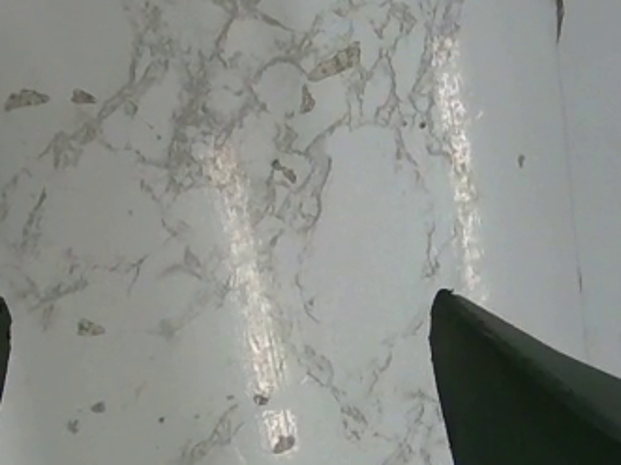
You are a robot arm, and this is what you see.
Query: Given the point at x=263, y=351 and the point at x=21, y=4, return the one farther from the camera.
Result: point at x=263, y=351
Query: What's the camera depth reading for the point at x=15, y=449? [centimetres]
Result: 27.9
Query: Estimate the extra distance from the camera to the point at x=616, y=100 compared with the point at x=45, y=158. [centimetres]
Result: 10.7
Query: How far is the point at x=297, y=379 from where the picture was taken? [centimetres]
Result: 32.7
